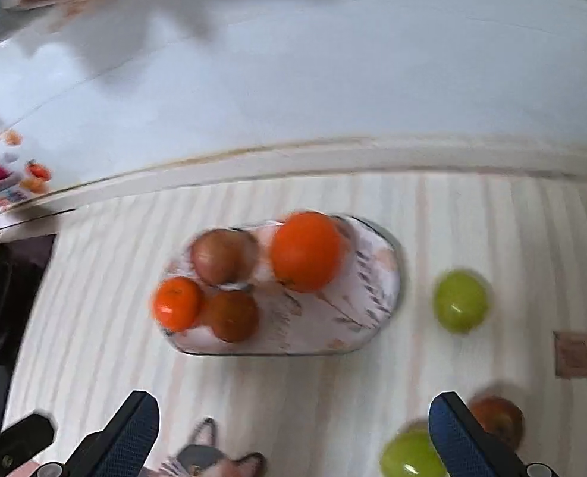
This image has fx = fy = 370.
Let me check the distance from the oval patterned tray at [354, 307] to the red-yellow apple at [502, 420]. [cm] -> They're about 18.3 centimeters apart.
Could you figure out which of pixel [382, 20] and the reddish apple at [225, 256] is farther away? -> The reddish apple at [225, 256], by depth.
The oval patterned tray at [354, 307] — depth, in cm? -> It's roughly 36.4 centimeters from the lens.
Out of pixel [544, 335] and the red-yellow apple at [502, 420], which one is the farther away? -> pixel [544, 335]
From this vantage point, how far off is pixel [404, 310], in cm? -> Roughly 35.4 centimeters from the viewpoint.
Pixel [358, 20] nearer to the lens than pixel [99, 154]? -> Yes.
